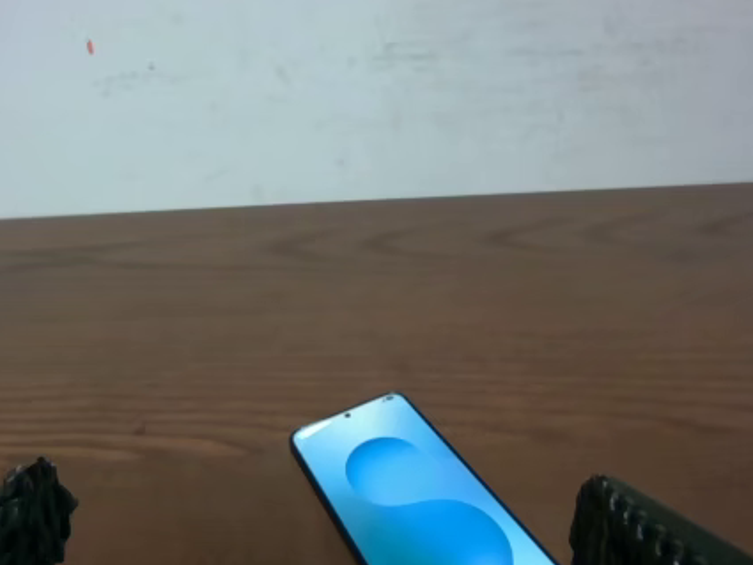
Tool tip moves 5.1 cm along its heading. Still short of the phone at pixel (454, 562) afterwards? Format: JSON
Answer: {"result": true}
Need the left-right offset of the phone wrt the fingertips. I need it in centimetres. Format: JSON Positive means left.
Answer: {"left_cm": -6.0}
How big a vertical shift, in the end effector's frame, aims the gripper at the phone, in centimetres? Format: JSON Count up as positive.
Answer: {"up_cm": -14.1}
